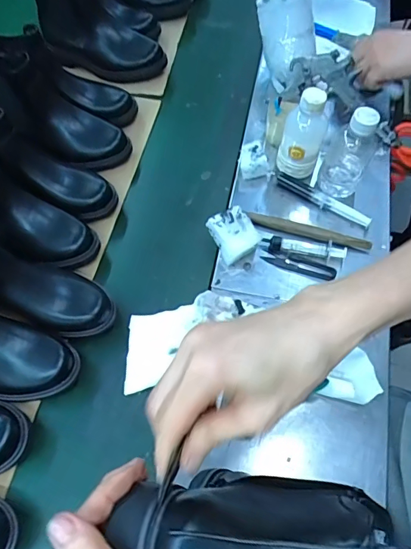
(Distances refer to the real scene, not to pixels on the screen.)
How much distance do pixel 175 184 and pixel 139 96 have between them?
0.695 ft

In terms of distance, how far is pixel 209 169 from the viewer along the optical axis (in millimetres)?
720

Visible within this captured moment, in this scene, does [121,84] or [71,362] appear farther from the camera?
[121,84]

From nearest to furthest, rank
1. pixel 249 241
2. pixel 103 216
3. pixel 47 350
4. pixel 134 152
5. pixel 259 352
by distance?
pixel 259 352, pixel 47 350, pixel 249 241, pixel 103 216, pixel 134 152

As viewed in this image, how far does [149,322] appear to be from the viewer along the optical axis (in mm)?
587

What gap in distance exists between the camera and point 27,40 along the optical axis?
0.670 m

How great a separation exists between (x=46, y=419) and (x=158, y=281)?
9.16 inches

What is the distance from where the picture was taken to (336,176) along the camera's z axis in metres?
0.644

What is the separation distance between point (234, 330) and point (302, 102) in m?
0.427

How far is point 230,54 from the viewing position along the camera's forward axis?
85.0 centimetres

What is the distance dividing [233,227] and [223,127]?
0.795ft

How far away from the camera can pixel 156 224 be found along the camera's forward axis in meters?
0.709

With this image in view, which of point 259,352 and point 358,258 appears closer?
point 259,352

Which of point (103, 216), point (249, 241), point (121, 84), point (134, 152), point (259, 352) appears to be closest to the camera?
point (259, 352)

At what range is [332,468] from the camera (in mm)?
483

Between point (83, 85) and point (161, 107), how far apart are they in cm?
14.0

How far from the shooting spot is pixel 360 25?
0.812 m

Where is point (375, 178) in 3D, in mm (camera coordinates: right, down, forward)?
(272, -153, 715)

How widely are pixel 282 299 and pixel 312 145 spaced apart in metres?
0.222

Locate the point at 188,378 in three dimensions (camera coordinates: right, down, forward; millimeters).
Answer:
(-9, 55, 234)

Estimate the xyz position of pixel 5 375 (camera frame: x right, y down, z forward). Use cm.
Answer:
(-24.1, 12.1, 53.0)

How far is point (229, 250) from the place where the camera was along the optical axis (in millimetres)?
596
